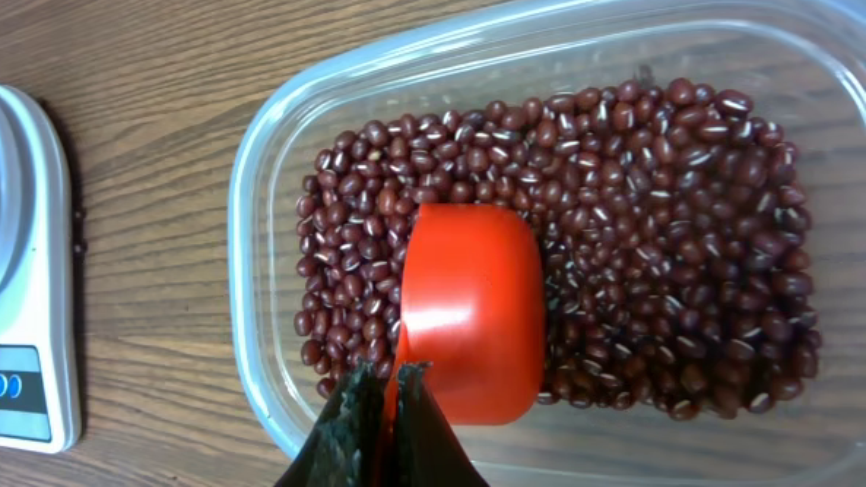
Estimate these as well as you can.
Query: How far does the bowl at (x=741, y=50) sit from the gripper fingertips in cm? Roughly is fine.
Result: 15 cm
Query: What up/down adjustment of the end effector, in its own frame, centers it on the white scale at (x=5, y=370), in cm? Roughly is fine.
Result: 12 cm down
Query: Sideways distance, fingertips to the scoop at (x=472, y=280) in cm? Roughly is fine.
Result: 2 cm to the right
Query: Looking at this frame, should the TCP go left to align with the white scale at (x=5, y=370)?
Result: yes
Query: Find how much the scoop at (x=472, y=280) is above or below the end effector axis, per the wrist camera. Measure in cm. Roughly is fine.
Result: 1 cm up
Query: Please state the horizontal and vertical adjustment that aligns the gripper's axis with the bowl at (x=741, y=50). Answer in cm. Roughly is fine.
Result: 11 cm to the right, 6 cm up
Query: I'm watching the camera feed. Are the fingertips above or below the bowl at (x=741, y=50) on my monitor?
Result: below
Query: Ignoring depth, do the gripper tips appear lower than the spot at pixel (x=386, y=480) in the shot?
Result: no
